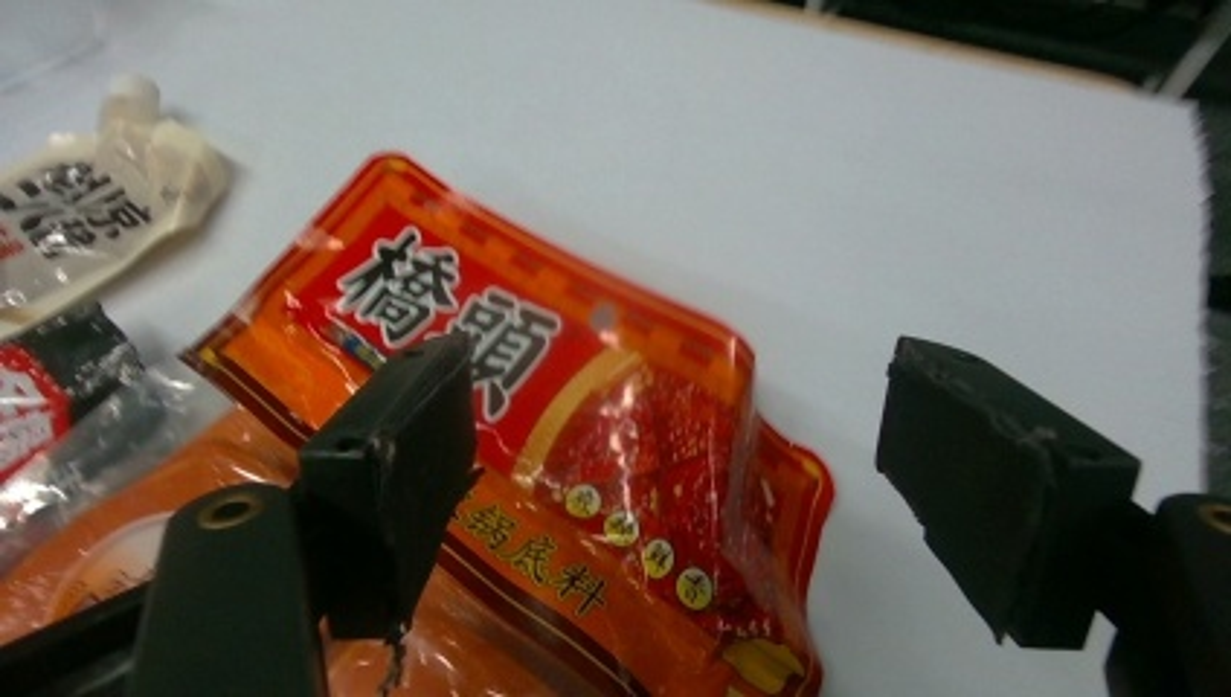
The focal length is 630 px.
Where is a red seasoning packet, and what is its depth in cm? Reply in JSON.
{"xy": [634, 538], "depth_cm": 14.2}
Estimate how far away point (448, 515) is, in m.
0.09
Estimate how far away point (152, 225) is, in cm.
22.3
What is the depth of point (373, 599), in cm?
7.4
